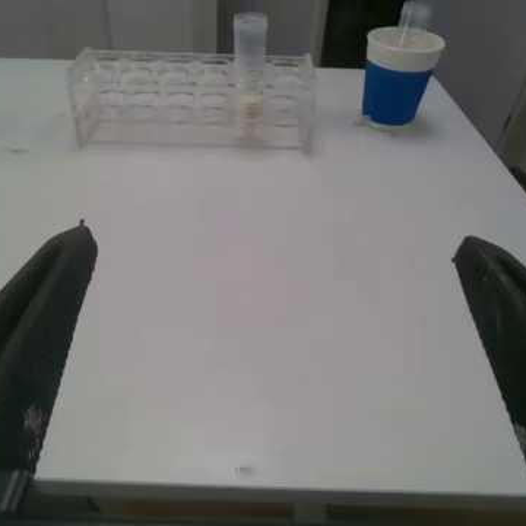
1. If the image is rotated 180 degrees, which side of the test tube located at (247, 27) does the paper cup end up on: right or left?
Left.
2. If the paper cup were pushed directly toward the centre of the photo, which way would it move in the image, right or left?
Left.
